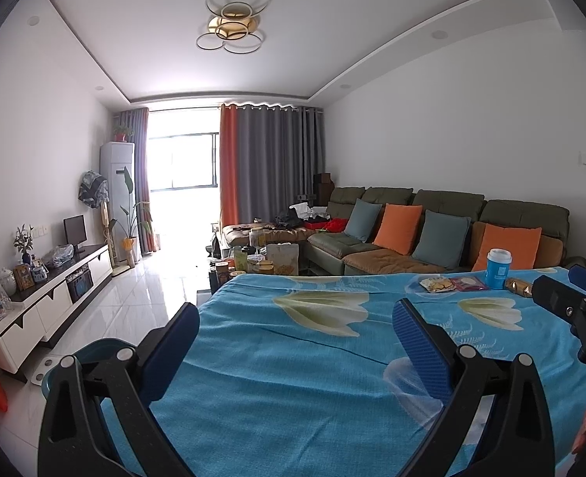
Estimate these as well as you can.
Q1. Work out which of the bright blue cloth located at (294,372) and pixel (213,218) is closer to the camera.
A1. the bright blue cloth located at (294,372)

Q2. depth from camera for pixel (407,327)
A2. approx. 0.09 m

